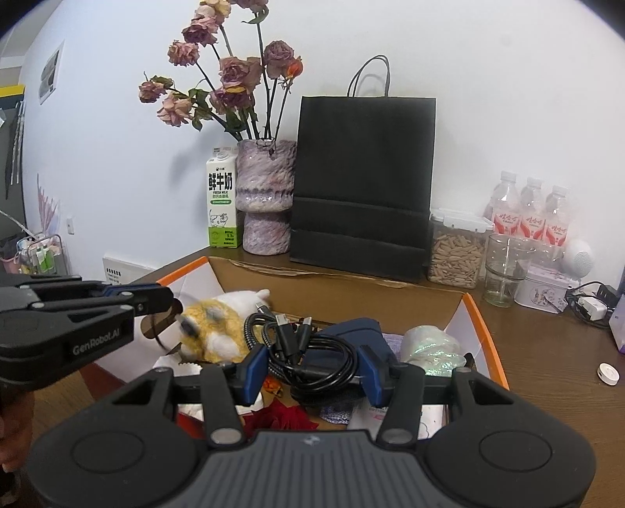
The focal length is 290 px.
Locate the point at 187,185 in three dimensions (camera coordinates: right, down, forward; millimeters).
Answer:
(-365, -281, 757)

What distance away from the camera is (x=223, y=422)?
6.0 cm

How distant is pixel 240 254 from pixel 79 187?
1.102 meters

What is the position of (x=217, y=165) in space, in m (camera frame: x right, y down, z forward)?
(-0.212, -0.261, 0.585)

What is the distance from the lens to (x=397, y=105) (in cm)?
40.9

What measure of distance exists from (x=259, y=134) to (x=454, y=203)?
0.418 meters

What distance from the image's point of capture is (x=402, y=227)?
47.9cm

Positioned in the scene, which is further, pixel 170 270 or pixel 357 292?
pixel 170 270

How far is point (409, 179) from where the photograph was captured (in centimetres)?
44.5

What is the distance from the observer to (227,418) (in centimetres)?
6.2

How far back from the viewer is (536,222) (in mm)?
435

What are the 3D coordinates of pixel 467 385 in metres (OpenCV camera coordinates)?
(0.048, 0.032, 0.078)

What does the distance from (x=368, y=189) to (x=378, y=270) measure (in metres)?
0.147

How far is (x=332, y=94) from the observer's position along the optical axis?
53.1 centimetres

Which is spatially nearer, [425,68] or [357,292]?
[357,292]

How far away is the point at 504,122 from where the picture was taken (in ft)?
1.388

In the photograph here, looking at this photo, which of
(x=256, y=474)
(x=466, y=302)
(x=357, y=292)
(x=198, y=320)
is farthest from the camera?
(x=357, y=292)

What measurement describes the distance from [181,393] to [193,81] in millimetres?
860

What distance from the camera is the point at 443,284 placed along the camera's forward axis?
0.497 metres

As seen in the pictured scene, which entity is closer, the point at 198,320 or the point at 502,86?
the point at 198,320

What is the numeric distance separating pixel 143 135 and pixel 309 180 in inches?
26.44

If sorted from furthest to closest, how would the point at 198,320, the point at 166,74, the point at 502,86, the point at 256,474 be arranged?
the point at 166,74, the point at 502,86, the point at 198,320, the point at 256,474

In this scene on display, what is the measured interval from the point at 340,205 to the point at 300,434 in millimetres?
489
